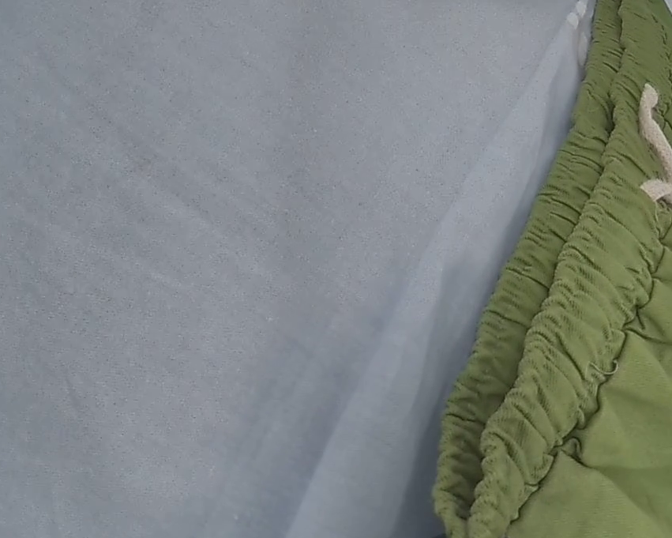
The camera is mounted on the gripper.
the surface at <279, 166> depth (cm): 10.0
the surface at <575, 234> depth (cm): 10.1
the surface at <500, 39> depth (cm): 14.3
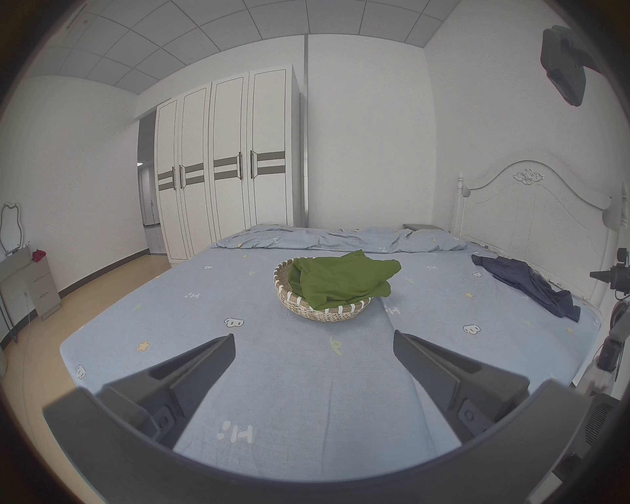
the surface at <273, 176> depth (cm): 133.8
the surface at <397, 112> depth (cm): 147.9
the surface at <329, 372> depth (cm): 26.1
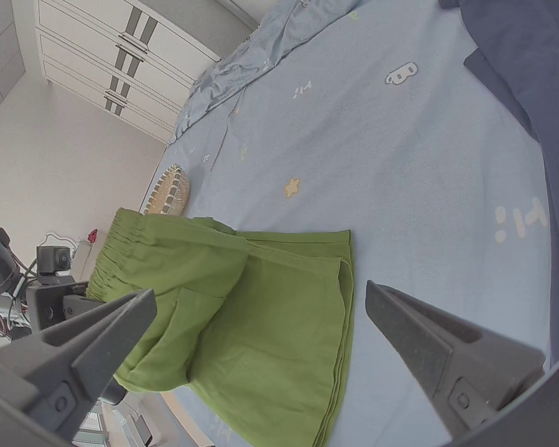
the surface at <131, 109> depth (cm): 179.7
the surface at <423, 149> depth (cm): 22.7
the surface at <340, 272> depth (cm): 24.9
